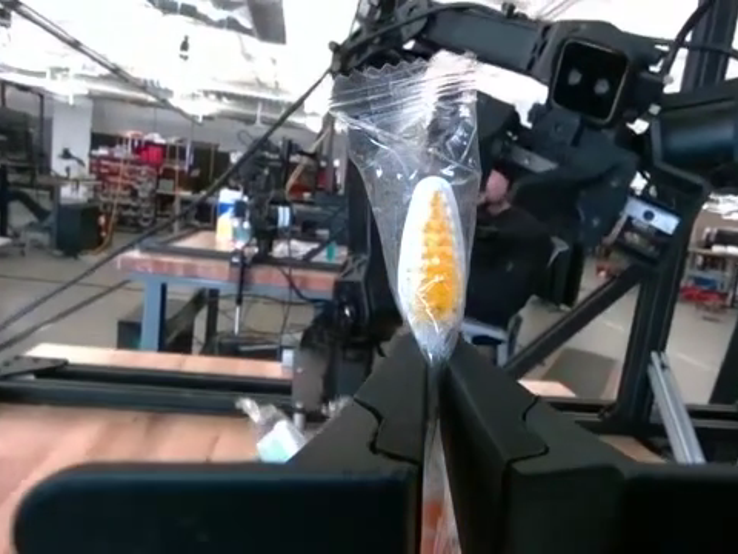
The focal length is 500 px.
Tell me how far into the scene the surface at <183, 42> sits, measured from the camera.
a: 1.2 m
b: 4.5 m
c: 8.7 m
d: 2.3 m
Answer: b: 4.5 m
Give the depth of the surface at <232, 113> relative to the camera.
a: 7.2 m
b: 4.6 m
Answer: b: 4.6 m
i need the depth for the surface at <406, 191>
a: 0.1 m
b: 0.2 m
c: 0.3 m
Answer: a: 0.1 m
If I'm looking through this camera, how far away is the surface at <36, 220>?
a: 0.7 m
b: 4.5 m
c: 2.4 m
d: 1.3 m
Answer: b: 4.5 m
Tell me which of the surface at <179, 74> and the surface at <521, 70> sits nearer to the lens.
a: the surface at <521, 70>
b: the surface at <179, 74>
Answer: a: the surface at <521, 70>
Is the gap between the camera and the surface at <486, 471> smaller than 0.1 m?
a: Yes
b: No
Answer: a: Yes
From the surface at <183, 42>, how far is the surface at <36, 220>?
a: 1.3 m
b: 2.1 m
c: 0.8 m
Answer: b: 2.1 m
